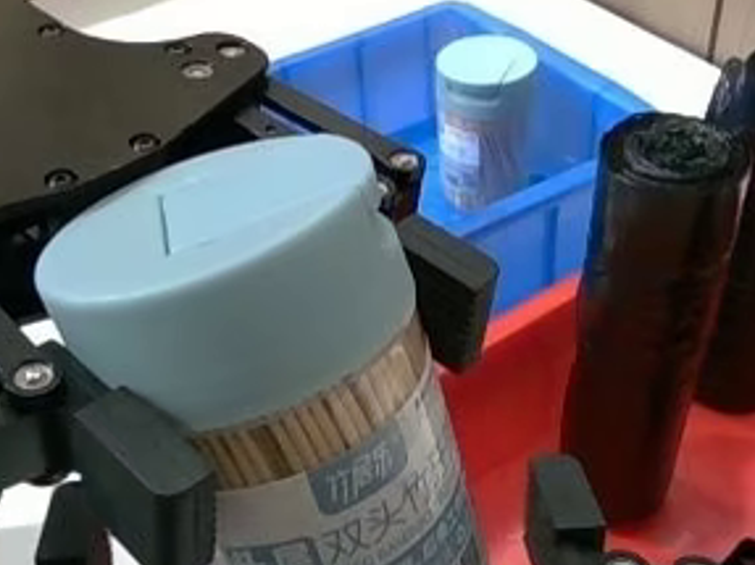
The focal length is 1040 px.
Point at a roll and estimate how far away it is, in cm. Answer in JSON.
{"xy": [674, 169], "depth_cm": 29.4}
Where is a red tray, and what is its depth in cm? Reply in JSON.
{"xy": [732, 463], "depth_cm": 40.8}
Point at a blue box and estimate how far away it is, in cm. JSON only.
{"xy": [377, 74], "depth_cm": 58.5}
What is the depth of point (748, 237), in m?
0.379
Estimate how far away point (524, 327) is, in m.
0.386
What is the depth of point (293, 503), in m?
0.134
